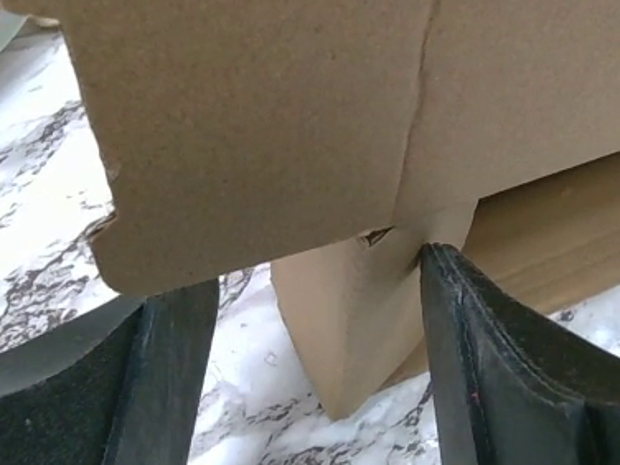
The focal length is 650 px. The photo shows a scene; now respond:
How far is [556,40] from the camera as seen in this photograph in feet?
0.298

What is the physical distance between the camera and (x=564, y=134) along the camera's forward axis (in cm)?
11.2

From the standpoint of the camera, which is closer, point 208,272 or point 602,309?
point 208,272

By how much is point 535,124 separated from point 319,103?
4.2 centimetres

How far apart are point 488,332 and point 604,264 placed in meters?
0.152

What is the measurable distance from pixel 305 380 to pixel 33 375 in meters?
0.129

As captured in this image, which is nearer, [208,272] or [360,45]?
[360,45]

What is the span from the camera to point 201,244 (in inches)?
3.80

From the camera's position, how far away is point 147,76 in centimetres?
7.2

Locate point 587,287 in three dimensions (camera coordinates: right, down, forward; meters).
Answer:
(0.095, 0.019, 0.218)

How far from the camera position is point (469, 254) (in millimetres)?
221

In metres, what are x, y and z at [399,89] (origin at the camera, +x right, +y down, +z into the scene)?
(0.012, -0.019, 0.086)

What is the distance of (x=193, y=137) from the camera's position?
8.1 cm

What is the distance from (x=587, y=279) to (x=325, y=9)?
178 mm

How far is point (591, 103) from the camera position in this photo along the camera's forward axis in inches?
4.22

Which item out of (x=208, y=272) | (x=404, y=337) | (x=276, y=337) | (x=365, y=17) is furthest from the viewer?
(x=276, y=337)

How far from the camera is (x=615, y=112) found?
11.4cm

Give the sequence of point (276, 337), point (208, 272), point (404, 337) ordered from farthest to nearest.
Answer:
point (276, 337), point (404, 337), point (208, 272)

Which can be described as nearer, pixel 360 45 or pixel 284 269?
pixel 360 45

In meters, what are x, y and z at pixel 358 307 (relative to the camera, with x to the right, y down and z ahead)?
(0.011, 0.017, 0.148)

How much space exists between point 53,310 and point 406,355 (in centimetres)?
11.1

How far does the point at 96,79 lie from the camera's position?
0.069 m
